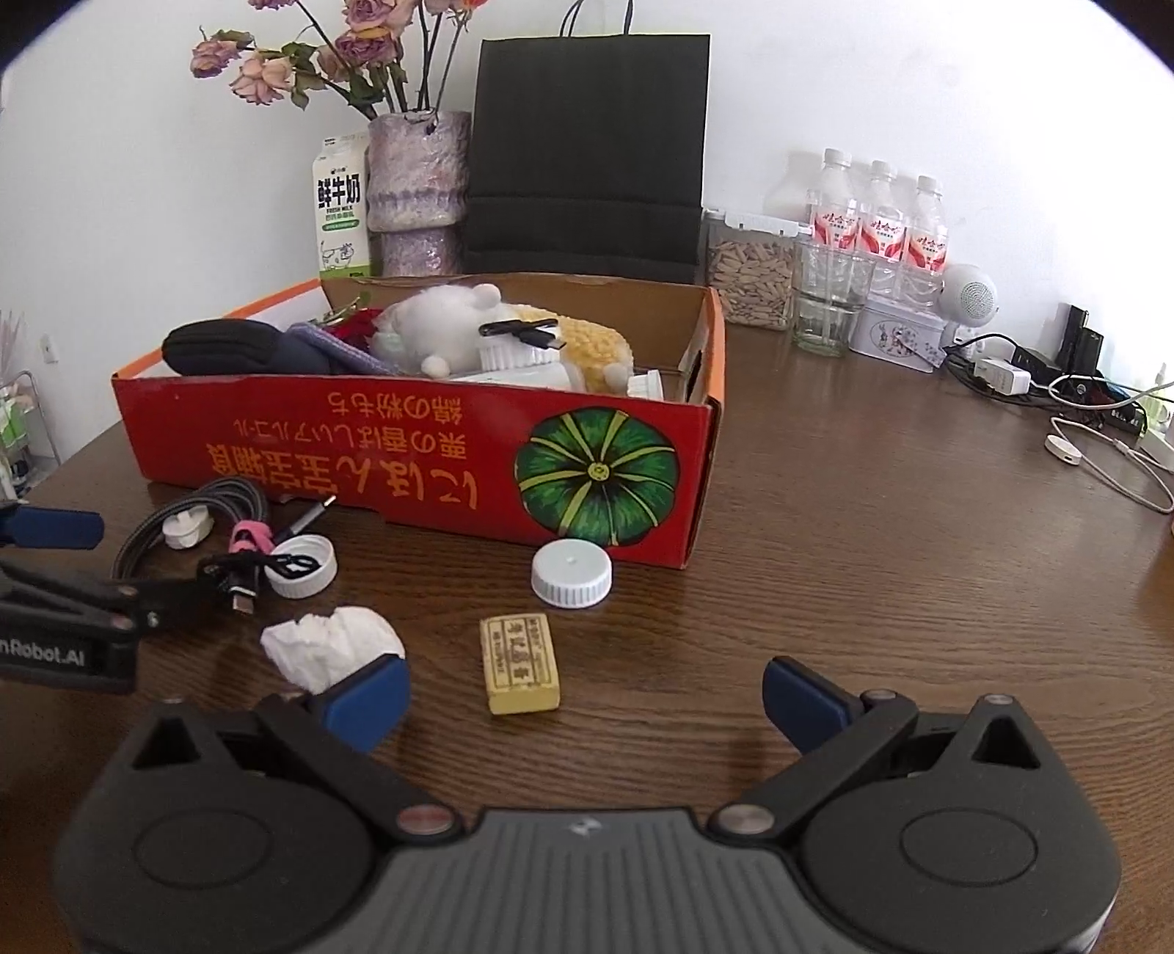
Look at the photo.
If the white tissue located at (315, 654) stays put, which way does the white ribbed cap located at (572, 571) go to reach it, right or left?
left
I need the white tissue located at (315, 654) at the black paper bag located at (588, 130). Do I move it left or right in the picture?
right
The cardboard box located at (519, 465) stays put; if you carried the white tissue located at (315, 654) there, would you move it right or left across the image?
right
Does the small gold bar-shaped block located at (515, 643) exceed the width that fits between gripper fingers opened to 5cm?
no
